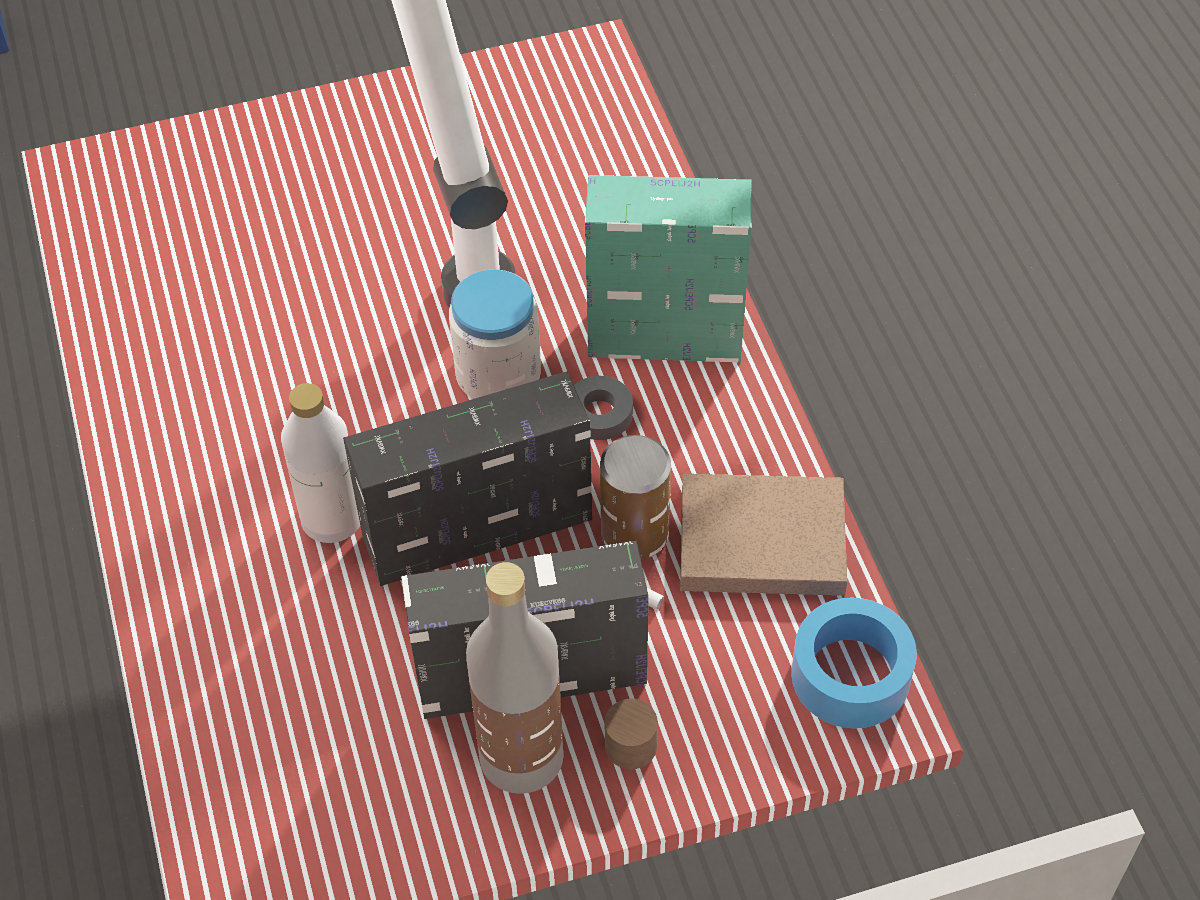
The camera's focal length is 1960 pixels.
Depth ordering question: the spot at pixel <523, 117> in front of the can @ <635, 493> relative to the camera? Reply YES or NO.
NO
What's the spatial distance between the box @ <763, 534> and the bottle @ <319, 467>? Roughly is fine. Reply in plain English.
The box @ <763, 534> and the bottle @ <319, 467> are 0.4 meters apart.
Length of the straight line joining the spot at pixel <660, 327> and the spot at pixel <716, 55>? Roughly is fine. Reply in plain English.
The estimated distance from the spot at pixel <716, 55> to the spot at pixel <660, 327> is 1.5 meters.
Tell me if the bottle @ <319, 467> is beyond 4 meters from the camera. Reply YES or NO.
NO
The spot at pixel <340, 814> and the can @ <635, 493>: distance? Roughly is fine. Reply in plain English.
A straight line from the spot at pixel <340, 814> to the can @ <635, 493> would be 0.4 meters long.
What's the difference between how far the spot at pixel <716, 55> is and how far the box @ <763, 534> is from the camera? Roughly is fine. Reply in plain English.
Behind the box @ <763, 534>, at a greater camera distance, sits the spot at pixel <716, 55>, by 1.5 meters.
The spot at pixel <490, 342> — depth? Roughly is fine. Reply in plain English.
Measured from the camera, the spot at pixel <490, 342> is 1.9 meters away.
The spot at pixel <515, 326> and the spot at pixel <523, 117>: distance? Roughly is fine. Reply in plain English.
Taking depth into account, the spot at pixel <515, 326> and the spot at pixel <523, 117> are 0.4 meters apart.
